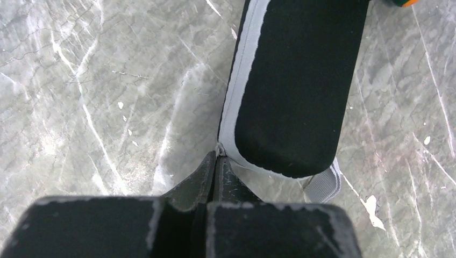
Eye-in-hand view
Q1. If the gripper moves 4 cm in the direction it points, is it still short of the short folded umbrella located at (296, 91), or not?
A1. no

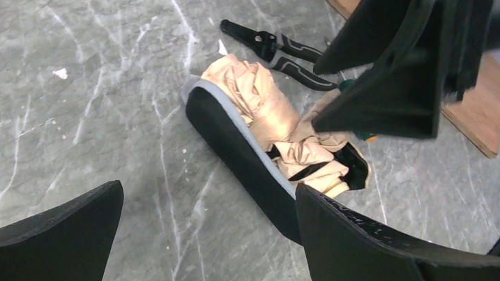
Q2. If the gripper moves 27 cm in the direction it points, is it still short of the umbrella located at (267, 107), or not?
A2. no

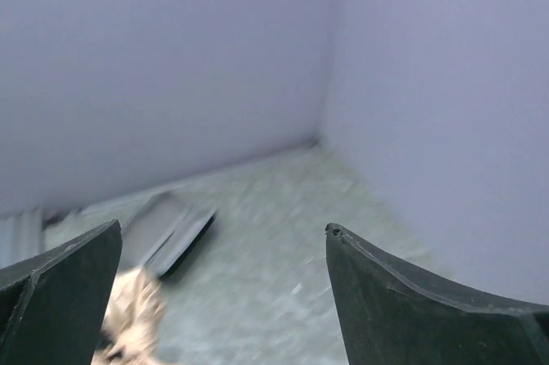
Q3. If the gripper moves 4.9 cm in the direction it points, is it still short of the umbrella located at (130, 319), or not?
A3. yes

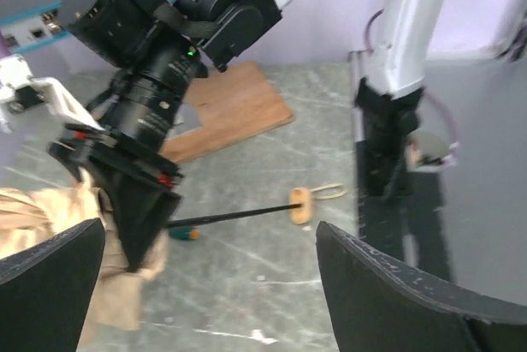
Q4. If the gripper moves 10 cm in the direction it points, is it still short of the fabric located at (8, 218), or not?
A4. no

